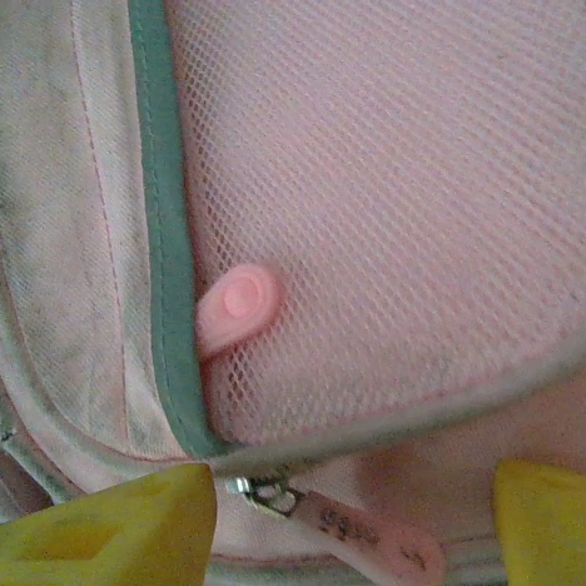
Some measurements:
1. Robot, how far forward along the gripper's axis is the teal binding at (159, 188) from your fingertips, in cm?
4.4
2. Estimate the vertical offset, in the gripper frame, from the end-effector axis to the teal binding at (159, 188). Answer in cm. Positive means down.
-4.7
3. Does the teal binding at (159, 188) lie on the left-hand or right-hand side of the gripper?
left
